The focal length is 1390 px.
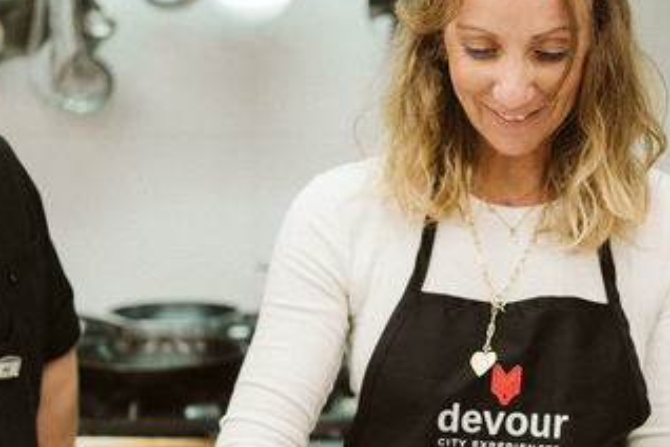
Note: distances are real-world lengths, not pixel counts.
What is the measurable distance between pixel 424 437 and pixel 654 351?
28cm

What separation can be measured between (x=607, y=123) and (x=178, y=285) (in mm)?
1467

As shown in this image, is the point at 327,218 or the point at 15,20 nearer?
the point at 327,218

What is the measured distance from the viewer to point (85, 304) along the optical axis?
9.54 ft

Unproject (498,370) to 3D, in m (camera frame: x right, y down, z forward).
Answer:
(0.18, 0.17, 1.56)

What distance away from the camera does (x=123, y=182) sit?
2.88 meters

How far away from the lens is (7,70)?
2862 millimetres

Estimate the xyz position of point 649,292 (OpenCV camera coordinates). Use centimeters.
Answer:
(36, 8, 157)

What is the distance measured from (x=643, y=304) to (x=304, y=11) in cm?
143

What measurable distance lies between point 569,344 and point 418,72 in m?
0.36

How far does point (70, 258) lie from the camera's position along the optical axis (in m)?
2.89

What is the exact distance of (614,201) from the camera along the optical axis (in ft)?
5.08

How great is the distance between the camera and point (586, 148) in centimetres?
160

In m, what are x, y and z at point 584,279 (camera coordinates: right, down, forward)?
(0.29, 0.06, 1.58)

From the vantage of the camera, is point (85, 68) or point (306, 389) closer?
point (306, 389)

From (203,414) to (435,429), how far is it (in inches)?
35.3

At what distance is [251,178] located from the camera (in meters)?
2.86

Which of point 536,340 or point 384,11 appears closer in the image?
point 536,340

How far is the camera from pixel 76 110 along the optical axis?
2.82 m

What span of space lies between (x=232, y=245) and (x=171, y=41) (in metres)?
0.43

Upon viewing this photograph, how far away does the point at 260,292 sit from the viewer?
2.86 metres
